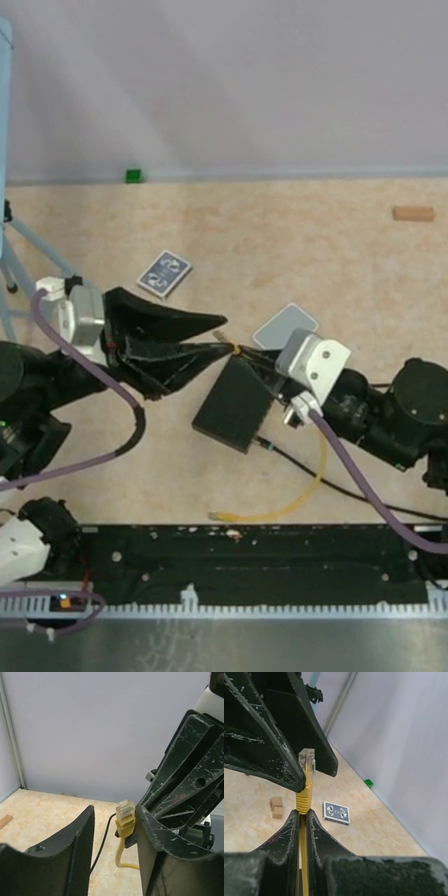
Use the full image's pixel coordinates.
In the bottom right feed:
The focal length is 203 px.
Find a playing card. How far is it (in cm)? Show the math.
Position in the image: (336, 812)
Opposite edges: (323, 809), (349, 816)
Size in the image = sqrt((349 - 323)^2 + (816 - 809)^2) = 27 px
True size ≈ 9.0 cm
Depth = focal length * true size / size in the image = 203 * 9.0 / 27 = 67.7 cm
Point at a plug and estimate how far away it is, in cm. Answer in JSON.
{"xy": [307, 761], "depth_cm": 12.9}
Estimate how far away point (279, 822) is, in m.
0.579
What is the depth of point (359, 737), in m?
0.874
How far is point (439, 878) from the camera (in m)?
0.032
